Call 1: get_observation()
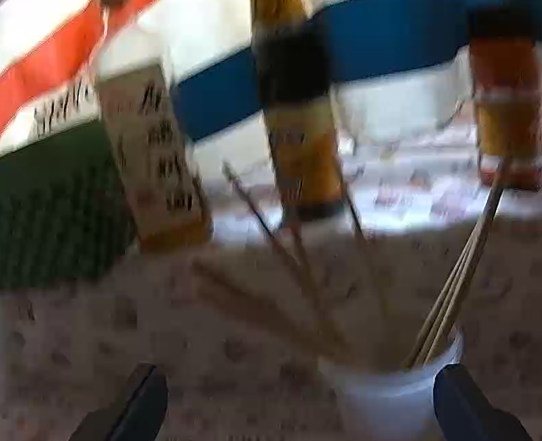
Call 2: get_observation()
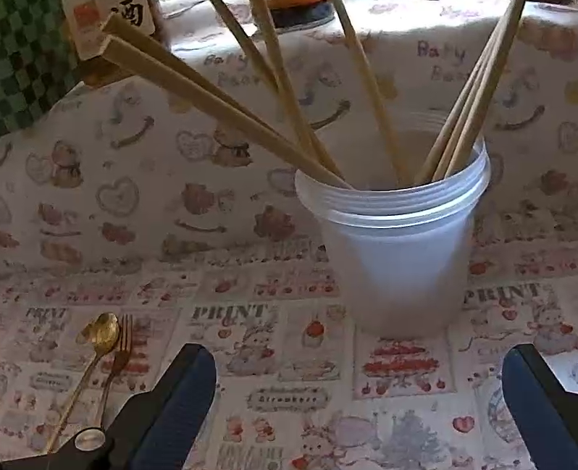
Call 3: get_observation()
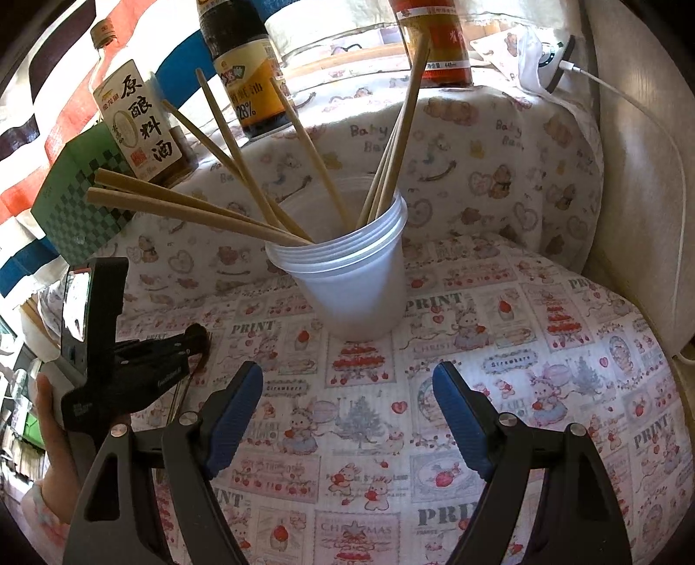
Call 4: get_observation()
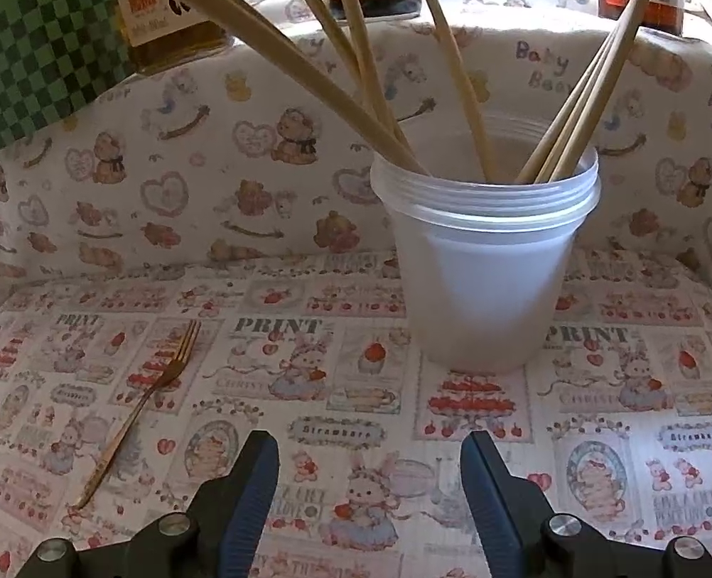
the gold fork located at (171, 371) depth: 23.4 cm.
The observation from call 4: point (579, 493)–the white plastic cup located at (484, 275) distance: 9.9 cm.
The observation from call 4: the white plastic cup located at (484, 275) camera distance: 16.3 cm.
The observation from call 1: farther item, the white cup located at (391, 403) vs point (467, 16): Point (467, 16).
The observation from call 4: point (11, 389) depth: 24.0 cm.
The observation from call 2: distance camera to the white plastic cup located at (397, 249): 19.7 cm.
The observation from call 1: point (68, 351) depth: 40.1 cm.
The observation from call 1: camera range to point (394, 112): 27.7 cm.
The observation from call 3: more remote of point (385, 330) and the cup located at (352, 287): Point (385, 330).
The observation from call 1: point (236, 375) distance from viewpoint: 38.0 cm.
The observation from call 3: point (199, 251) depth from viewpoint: 26.3 cm.
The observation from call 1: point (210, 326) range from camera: 36.3 cm.
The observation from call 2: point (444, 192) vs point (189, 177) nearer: Point (444, 192).
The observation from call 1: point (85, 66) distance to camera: 38.8 cm.
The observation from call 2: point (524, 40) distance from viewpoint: 22.8 cm.
